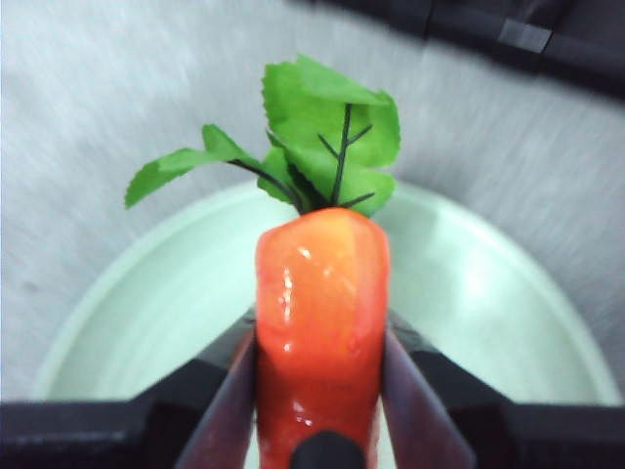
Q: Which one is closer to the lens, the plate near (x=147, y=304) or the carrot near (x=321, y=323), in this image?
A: carrot
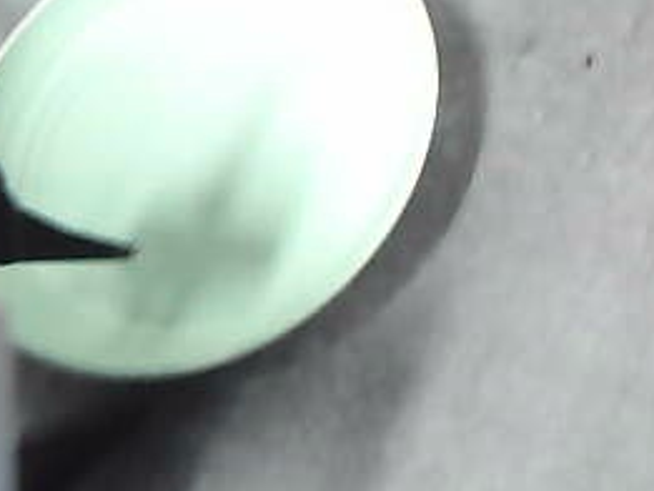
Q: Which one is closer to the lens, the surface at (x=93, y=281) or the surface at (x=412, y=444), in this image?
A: surface at (x=412, y=444)
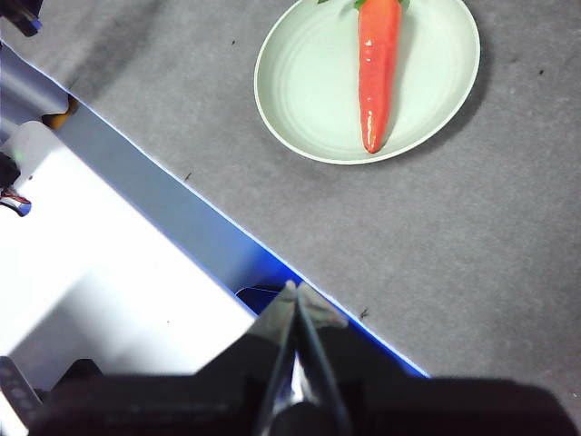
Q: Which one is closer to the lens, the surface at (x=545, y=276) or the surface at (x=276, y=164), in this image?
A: surface at (x=545, y=276)
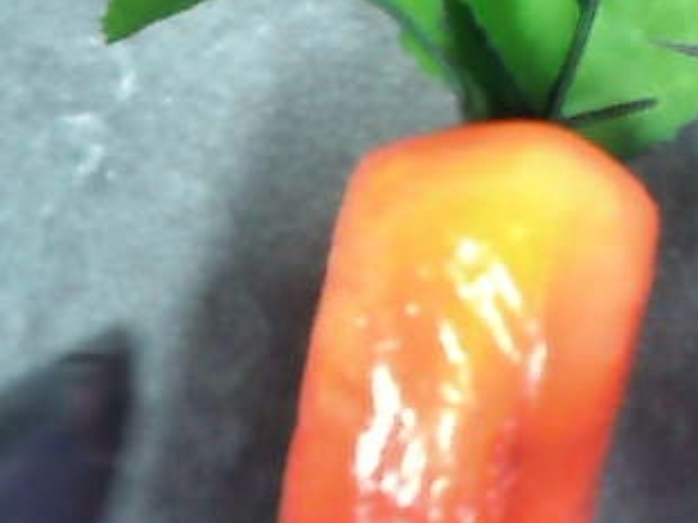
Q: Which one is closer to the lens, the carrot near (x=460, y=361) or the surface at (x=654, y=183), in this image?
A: carrot near (x=460, y=361)
